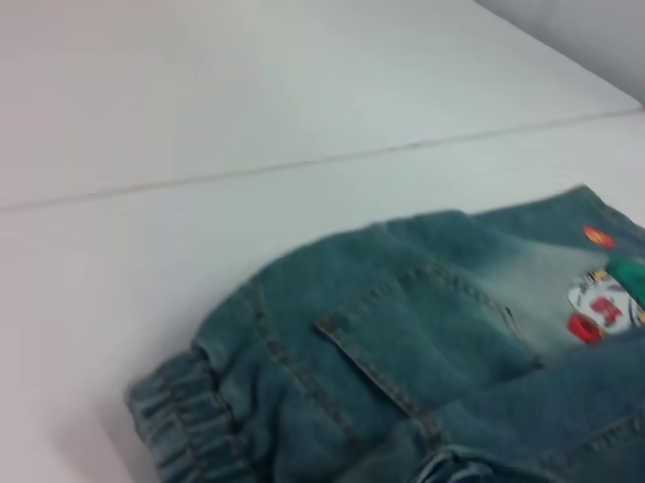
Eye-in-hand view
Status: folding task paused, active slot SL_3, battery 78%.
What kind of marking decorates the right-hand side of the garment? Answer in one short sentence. It has a colourful design with red, white and green areas.
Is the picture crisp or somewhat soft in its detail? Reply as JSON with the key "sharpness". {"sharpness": "somewhat soft"}
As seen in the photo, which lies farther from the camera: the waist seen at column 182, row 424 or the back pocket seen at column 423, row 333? the back pocket
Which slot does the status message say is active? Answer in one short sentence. The active slot is SL_3.
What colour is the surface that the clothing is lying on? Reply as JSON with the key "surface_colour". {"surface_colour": "white"}
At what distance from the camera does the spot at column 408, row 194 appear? 20.8 inches
